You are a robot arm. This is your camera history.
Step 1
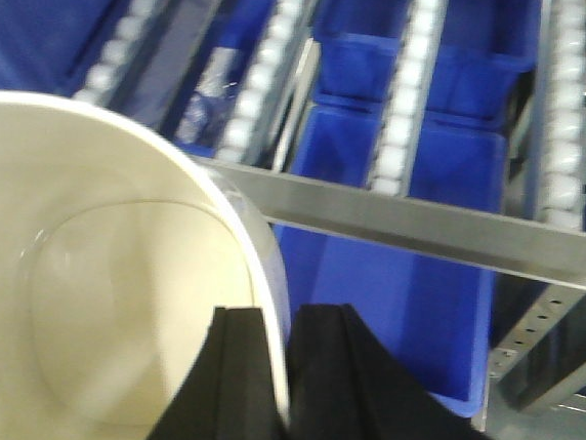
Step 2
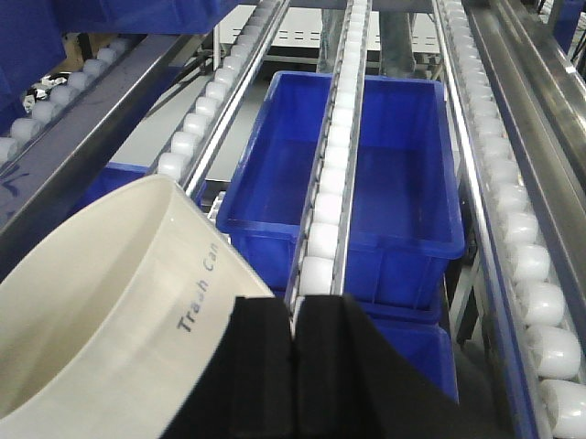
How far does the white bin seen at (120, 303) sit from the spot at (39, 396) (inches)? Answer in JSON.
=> {"estimate_in": 1.4}
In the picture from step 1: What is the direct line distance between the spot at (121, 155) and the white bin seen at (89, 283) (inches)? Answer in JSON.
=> {"estimate_in": 2.4}
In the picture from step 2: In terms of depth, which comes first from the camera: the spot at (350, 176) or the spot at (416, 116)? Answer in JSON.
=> {"estimate": "spot at (350, 176)"}
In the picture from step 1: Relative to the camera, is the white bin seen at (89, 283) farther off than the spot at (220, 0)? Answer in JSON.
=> {"estimate": false}
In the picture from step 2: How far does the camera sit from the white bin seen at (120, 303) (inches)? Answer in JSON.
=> {"estimate_in": 6.4}
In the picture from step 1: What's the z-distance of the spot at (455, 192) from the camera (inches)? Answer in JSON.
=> {"estimate_in": 39.4}
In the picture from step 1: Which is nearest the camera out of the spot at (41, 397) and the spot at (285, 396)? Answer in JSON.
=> {"estimate": "spot at (285, 396)"}
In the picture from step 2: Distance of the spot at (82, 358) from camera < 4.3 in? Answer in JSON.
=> {"estimate": false}
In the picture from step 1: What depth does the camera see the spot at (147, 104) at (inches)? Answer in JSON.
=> {"estimate_in": 18.7}
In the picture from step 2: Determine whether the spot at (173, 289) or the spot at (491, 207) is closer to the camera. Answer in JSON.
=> {"estimate": "spot at (173, 289)"}
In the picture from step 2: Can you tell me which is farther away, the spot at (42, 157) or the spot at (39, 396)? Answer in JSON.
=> {"estimate": "spot at (42, 157)"}
